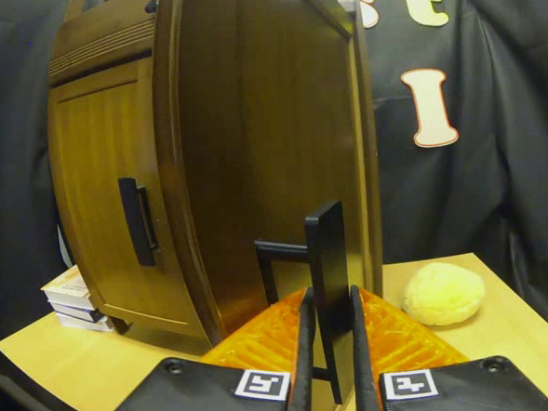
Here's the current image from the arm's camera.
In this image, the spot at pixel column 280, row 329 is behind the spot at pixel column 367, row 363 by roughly 2.9 cm.
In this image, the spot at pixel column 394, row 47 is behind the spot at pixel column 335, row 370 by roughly 66.1 cm.
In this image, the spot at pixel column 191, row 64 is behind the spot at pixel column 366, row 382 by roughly 3.4 cm.
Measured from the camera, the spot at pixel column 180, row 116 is 10.6 cm away.
